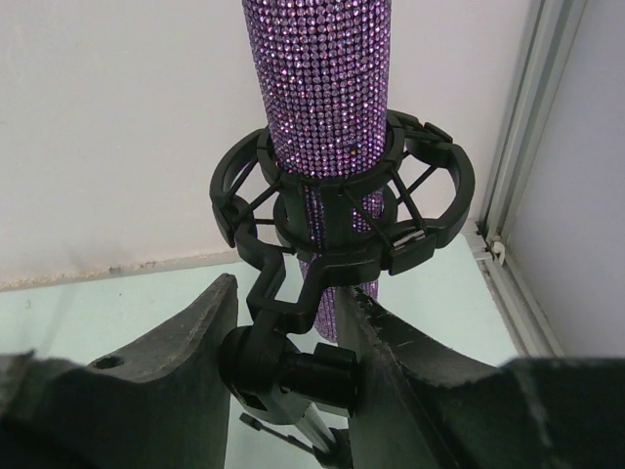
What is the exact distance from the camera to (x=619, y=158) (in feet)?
1.120

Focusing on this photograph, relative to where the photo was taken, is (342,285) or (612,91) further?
(612,91)

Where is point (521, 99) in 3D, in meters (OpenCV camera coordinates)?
(0.211, -0.137, 0.435)

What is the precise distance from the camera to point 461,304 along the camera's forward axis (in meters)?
0.470

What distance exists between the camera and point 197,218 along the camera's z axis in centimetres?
53.1

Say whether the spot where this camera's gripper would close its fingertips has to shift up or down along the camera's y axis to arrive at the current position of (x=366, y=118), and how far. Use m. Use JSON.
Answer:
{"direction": "up", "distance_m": 0.052}

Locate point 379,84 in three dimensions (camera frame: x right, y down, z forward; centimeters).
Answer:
(1.9, -4.3, 12.3)

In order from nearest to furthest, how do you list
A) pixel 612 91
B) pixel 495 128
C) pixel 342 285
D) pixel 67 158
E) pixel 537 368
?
pixel 537 368, pixel 342 285, pixel 612 91, pixel 67 158, pixel 495 128

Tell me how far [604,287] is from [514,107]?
0.652 feet

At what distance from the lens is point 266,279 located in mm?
127

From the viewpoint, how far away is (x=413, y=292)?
487mm

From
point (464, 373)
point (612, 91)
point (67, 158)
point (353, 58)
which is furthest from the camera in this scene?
point (67, 158)

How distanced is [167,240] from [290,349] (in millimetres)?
479

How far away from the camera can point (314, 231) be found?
0.155 m

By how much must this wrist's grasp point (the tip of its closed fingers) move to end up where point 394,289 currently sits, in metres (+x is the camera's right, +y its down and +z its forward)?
(0.103, 0.046, 0.344)

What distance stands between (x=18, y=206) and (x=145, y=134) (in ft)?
0.662

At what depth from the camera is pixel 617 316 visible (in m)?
0.367

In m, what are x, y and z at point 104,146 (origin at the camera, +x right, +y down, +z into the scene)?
(-0.227, -0.096, 0.442)

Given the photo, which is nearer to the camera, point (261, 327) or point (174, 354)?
point (174, 354)

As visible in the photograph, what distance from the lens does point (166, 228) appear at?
53.7 cm

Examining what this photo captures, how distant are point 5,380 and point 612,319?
0.449m

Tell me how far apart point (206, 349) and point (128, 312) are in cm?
47.5

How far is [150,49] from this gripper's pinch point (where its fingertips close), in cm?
32.6

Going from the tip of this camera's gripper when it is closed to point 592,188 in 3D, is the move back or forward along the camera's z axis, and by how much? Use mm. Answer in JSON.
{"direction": "forward", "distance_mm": 228}

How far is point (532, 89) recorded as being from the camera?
421 mm

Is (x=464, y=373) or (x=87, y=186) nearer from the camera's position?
(x=464, y=373)

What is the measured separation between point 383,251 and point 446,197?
1.423 ft
